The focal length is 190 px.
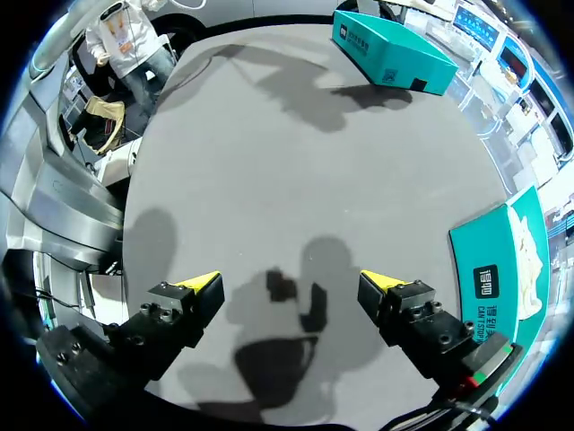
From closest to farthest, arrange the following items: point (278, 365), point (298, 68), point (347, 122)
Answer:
1. point (278, 365)
2. point (347, 122)
3. point (298, 68)

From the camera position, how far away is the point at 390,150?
1.043ft

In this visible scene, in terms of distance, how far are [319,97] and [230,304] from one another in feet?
1.411

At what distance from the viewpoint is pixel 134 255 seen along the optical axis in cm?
25.3

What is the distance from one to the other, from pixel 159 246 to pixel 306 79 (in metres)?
0.483

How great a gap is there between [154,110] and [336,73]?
0.518 metres

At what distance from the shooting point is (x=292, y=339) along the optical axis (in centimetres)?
21.4

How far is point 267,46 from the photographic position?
0.491 meters

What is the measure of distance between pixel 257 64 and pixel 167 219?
0.479 m

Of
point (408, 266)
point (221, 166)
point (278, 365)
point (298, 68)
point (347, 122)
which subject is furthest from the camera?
point (298, 68)

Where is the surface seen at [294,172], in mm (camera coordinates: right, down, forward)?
(6, -54, 303)

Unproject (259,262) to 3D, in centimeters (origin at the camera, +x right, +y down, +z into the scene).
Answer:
(-4.4, 7.8, 25.5)

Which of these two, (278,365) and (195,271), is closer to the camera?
(278,365)

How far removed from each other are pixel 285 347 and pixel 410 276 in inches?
8.37

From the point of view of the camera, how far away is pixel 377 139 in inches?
12.87

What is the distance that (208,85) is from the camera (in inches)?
15.98

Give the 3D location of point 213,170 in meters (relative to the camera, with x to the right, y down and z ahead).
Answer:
(-0.136, -0.063, 0.308)

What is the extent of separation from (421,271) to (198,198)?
382 mm

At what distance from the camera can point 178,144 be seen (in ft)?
1.096

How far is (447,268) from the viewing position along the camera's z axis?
0.236 m

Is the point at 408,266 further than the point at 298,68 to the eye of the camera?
No

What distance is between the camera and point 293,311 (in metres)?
0.230

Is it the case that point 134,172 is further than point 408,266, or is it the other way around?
point 134,172
